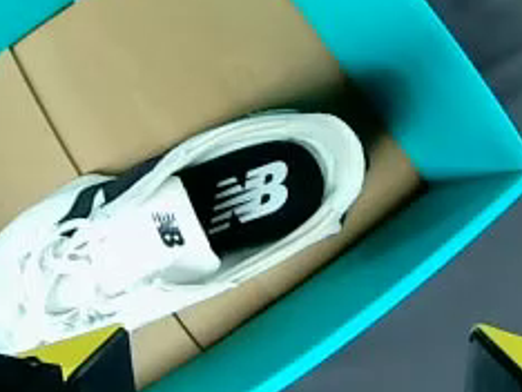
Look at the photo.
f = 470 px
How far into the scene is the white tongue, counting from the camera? About 23.1 cm.
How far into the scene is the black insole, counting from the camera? About 29.1 cm.
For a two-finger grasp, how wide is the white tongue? My estimate is 4.3 cm.
